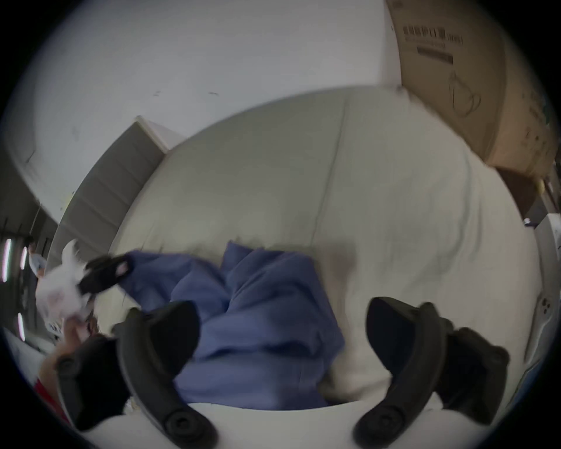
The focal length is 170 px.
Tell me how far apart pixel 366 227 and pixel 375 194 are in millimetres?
57

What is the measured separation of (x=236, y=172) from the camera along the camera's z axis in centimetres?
35.2

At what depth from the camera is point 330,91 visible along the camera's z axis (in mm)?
472

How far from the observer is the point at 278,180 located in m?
0.293

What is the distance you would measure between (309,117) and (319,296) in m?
0.428

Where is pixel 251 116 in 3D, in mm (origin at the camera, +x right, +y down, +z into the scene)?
(-107, -406, 531)

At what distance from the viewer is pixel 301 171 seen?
285 millimetres

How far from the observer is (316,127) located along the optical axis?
0.351 m

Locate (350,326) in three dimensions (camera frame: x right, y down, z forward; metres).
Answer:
(0.076, 0.110, 0.149)

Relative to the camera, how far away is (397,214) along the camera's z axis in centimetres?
18.9

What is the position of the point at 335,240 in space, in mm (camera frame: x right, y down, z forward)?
(71, 20, 204)

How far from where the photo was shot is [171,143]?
91.6 centimetres

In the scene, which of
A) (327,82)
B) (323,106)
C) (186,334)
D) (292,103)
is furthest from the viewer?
(327,82)

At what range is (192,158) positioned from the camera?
20.16 inches

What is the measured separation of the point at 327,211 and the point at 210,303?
0.206 meters

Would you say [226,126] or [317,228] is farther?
[226,126]

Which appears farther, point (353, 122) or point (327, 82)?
point (327, 82)

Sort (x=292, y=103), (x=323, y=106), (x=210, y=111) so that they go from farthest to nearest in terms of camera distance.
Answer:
(x=210, y=111) > (x=292, y=103) > (x=323, y=106)

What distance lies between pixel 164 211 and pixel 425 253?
22.47 inches

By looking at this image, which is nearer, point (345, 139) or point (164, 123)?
point (345, 139)

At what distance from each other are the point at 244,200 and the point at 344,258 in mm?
199

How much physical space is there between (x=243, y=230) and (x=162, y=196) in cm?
40.2

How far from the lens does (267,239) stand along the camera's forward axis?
0.781 ft
